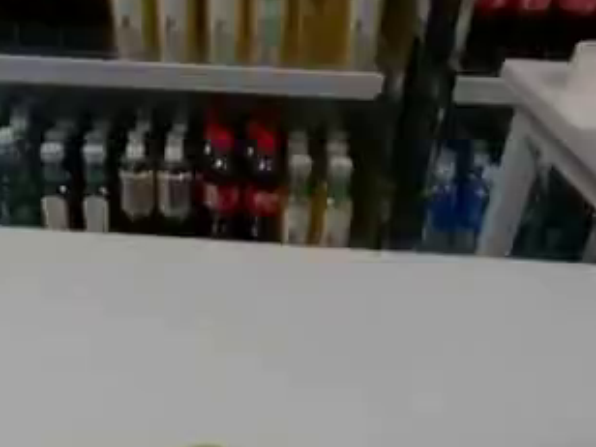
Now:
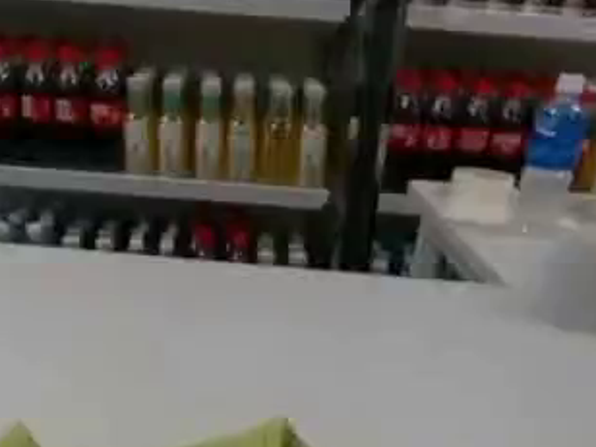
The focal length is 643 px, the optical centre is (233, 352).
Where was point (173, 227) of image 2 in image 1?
[180, 125]
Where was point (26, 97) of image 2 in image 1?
out of view
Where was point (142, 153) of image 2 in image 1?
[135, 27]
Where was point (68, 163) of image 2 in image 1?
[39, 46]
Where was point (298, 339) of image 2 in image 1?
out of view
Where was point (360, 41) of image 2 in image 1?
out of view
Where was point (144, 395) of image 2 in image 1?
out of view
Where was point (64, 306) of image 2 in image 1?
out of view
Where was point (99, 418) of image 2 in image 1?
out of view
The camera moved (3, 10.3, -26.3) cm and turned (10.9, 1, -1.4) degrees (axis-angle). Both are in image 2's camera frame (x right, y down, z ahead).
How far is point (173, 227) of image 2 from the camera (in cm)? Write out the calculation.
In image 1: (180, 125)
Lens distortion: small
Corrected for the turn = (180, 125) rotated by (-10.9, -1, 1.4) degrees = (175, 254)
Disparity in y = 254 − 227 = 27 px
Pixels from centre = 254 − 352 = -98 px
Depth = (focal length × move down − pixels from centre × move ahead) ÷ disparity = (643 × 10.3 − (-98) × (-26.3)) ÷ 27 = (6622.9 − 2577.4) ÷ 27 = 4045.5 ÷ 27 = 149.8 cm
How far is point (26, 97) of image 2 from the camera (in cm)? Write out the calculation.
In image 1: out of view, so can't triangulate
Depth ≈ 130.0 cm
